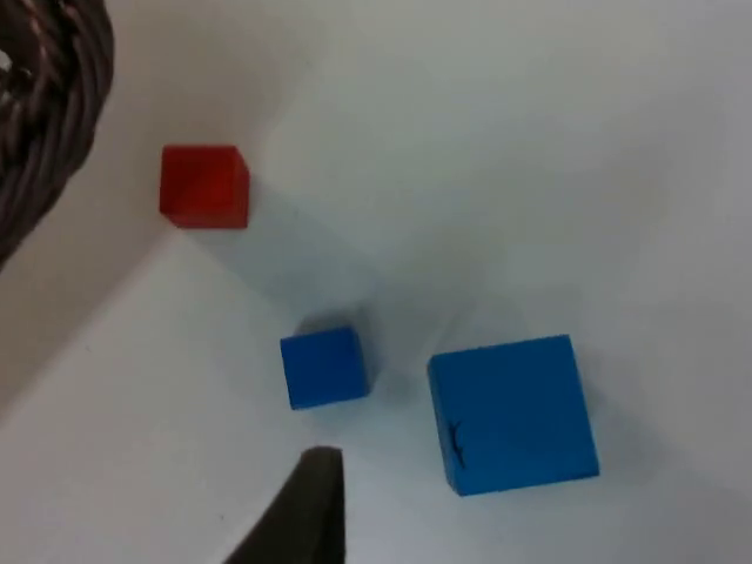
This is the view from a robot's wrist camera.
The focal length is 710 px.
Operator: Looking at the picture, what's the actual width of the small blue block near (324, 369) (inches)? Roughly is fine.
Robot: 1 in
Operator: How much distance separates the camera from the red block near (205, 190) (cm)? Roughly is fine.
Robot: 28 cm
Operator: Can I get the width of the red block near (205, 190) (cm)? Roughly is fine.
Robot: 4 cm
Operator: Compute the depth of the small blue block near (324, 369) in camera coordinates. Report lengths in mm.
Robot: 270 mm
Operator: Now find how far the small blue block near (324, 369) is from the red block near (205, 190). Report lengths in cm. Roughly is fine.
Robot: 9 cm
